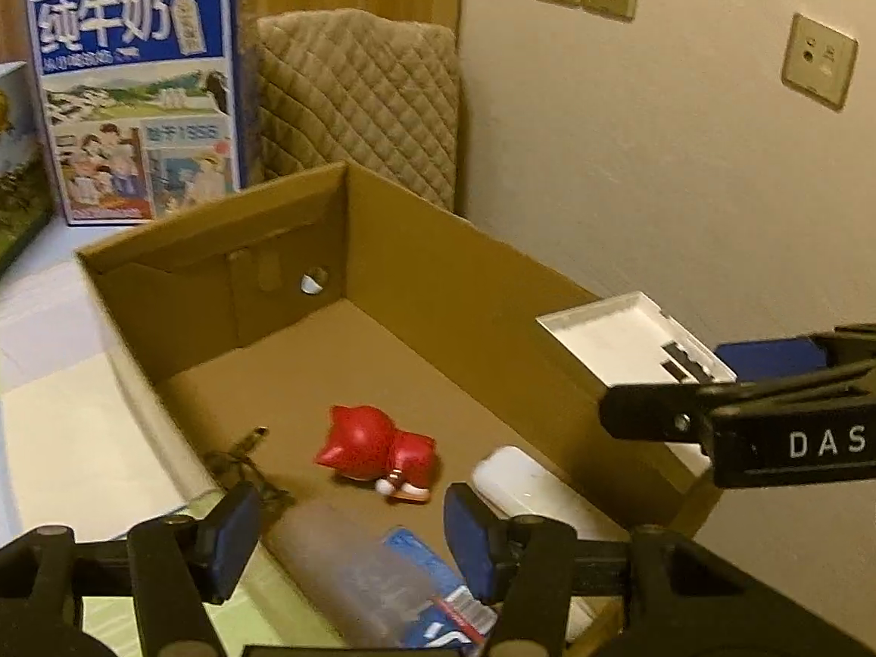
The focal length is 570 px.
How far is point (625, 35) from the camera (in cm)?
58.9
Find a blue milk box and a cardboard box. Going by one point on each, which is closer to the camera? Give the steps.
Blue milk box: at (148, 64), depth ≈ 46.3 cm
Cardboard box: at (421, 323), depth ≈ 42.0 cm
Depths: 42.0 < 46.3
Closer to the camera: cardboard box
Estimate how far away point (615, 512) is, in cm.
31.8
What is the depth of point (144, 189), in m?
0.555
